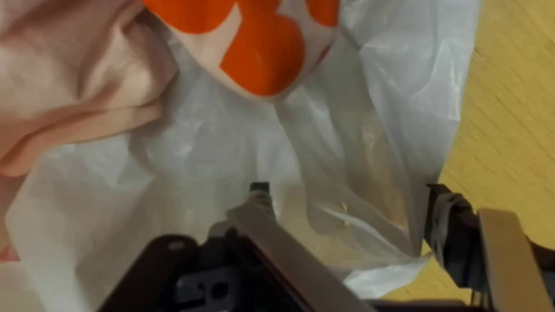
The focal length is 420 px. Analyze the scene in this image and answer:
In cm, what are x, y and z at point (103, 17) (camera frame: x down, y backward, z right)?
(-4.3, -12.9, -5.4)

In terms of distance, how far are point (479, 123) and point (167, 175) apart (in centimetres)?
17.1

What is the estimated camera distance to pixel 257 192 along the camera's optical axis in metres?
0.15

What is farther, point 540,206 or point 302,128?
point 540,206

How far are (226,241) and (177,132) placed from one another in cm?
5.8

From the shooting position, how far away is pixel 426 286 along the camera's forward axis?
11.16 inches

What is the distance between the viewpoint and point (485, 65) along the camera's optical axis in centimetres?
21.7

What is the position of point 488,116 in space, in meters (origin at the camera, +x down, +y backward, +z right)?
(-0.022, -0.233, 0.115)

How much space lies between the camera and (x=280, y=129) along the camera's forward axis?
167mm

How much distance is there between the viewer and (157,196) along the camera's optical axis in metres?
0.16

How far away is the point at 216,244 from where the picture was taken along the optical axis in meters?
0.12

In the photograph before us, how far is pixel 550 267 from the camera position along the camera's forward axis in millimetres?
117

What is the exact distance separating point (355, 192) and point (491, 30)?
11.2cm

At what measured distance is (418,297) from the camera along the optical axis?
0.933 ft

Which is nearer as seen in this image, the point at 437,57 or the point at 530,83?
the point at 437,57

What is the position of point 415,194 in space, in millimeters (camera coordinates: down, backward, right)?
(15, -165, 53)

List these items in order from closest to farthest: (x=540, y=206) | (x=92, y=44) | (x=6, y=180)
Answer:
1. (x=92, y=44)
2. (x=6, y=180)
3. (x=540, y=206)

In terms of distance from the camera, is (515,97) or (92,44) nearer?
(92,44)

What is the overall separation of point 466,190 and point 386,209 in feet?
0.36

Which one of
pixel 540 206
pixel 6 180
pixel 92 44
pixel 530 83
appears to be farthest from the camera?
pixel 540 206

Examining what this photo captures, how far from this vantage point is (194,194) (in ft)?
0.54

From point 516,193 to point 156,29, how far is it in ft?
0.75
